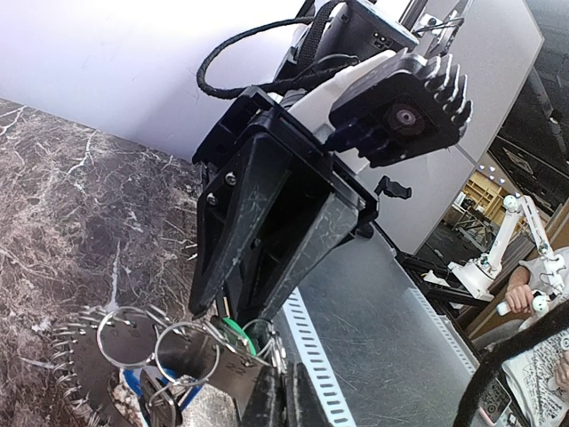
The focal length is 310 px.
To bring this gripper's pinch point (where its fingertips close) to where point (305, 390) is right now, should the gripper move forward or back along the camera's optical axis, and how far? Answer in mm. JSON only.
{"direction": "back", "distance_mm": 18}

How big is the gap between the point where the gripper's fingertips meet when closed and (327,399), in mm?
232

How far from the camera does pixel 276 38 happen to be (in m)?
0.590

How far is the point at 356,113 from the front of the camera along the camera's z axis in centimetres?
11.0

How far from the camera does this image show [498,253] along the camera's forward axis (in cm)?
75.0

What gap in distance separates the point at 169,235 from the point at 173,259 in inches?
1.80

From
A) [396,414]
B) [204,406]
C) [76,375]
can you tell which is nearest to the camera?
[76,375]

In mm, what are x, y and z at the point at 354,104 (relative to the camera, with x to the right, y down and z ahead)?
(29, -41, 107)

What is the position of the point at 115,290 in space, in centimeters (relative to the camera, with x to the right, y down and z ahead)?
(-15.8, 7.3, 26.3)

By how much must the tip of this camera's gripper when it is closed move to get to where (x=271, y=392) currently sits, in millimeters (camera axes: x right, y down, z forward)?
(-4, -6, -19)

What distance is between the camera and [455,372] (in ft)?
1.374

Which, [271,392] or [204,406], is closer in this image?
[271,392]

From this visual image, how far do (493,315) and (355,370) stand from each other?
2286mm

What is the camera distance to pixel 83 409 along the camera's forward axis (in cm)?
15.5

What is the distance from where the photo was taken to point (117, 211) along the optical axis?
0.363 meters

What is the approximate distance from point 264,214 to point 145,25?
1.984ft

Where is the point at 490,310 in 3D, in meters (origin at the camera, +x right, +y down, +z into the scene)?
(1.691, 0.760, 1.935)

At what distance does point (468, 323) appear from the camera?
206.7cm

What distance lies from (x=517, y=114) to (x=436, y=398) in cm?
570.5

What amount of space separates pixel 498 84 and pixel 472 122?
233mm

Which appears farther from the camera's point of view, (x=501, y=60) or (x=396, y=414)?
(x=501, y=60)

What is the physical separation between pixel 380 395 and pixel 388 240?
593 millimetres

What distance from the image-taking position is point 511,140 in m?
4.583

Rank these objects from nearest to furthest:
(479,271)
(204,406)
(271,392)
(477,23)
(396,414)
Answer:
1. (271,392)
2. (204,406)
3. (396,414)
4. (479,271)
5. (477,23)

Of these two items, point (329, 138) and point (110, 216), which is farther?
point (110, 216)

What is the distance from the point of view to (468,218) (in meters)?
5.094

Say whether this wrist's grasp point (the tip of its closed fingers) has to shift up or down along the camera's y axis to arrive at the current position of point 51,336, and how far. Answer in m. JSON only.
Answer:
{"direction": "down", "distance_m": 0.043}
